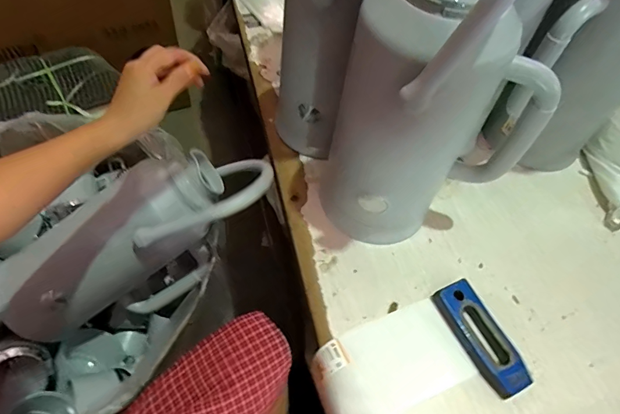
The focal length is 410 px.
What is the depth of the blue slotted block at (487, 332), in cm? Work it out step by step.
Opposite edges: (446, 286), (519, 393)
Real size ≈ 16.5 cm
Size in pixels = √((519 - 446)² + (393 - 286)²) = 130 px
Distance = focal length · real size / size in pixels = 410 · 16.5 / 130 = 52.0 cm
